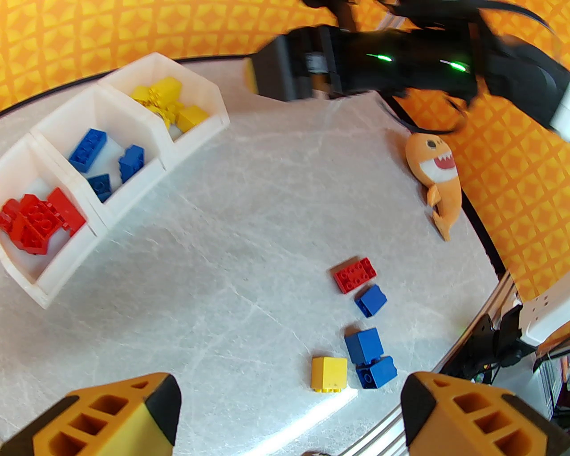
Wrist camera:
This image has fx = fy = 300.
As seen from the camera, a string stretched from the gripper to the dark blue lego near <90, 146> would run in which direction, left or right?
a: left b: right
a
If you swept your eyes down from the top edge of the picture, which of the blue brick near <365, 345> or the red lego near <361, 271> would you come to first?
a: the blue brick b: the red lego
b
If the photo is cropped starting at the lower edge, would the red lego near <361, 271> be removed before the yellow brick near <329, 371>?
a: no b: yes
a
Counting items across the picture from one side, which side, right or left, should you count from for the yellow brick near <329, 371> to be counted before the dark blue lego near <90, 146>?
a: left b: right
b
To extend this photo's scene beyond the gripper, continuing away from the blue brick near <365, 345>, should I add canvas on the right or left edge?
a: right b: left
b
